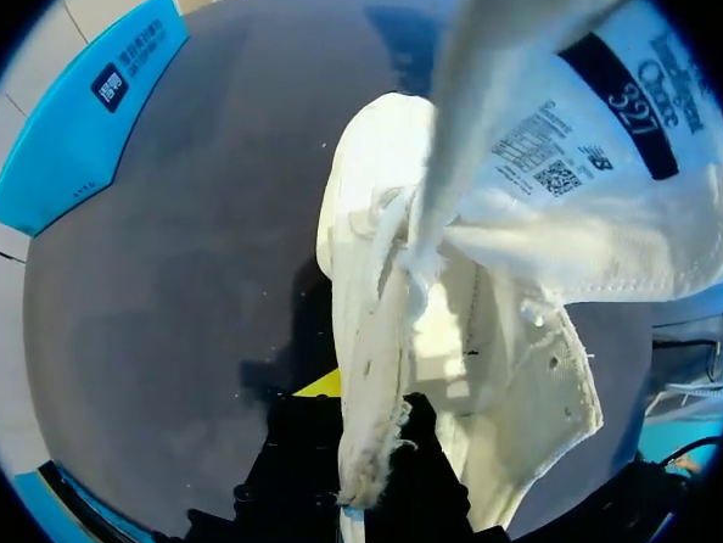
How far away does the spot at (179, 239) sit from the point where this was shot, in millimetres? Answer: 161
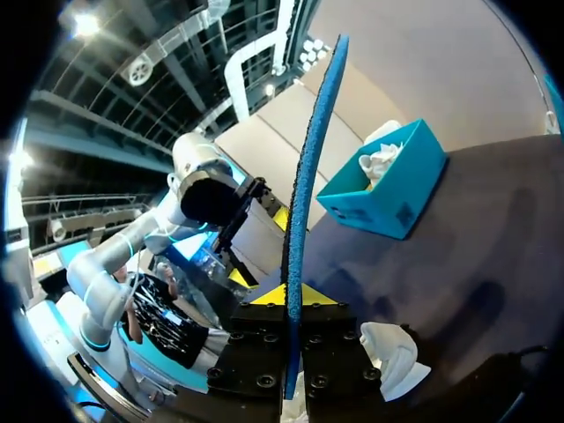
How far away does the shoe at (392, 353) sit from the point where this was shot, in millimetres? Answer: 126
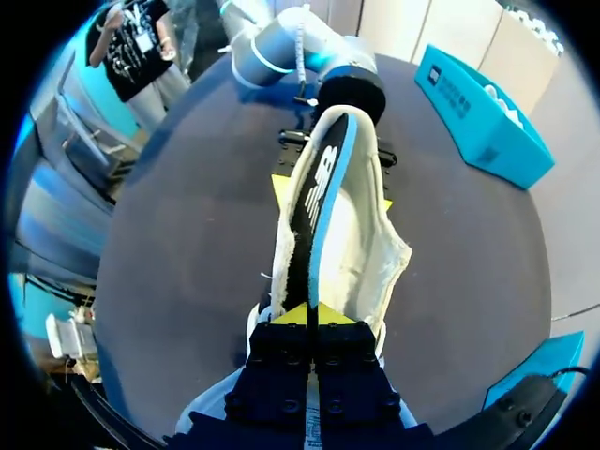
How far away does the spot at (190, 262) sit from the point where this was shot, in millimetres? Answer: 194
